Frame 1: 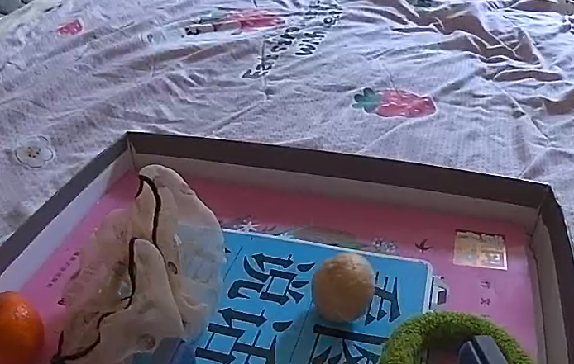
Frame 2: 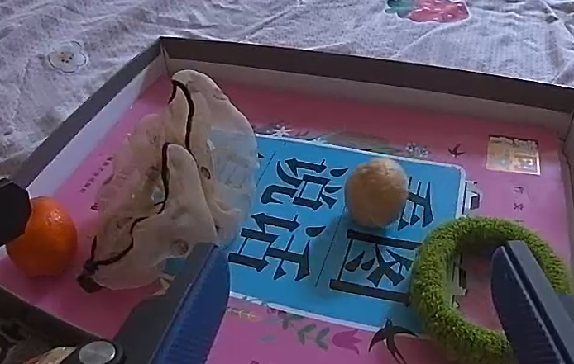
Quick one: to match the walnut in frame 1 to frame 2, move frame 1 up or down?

up

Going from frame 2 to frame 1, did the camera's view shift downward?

no

